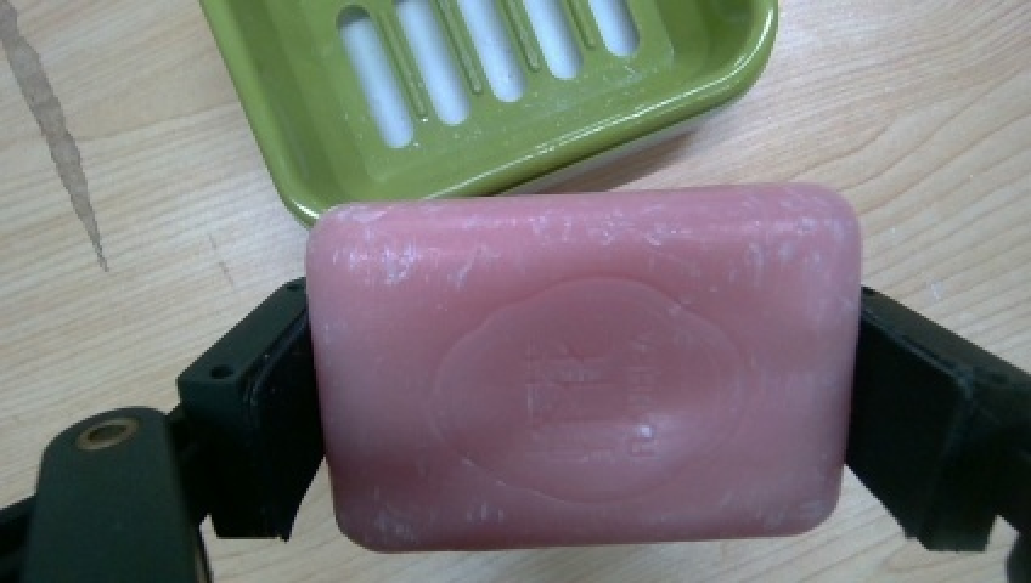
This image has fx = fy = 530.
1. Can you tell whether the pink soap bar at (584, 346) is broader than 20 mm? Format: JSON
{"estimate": true}
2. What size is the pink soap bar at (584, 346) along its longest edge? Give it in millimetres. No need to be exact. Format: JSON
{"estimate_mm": 77}
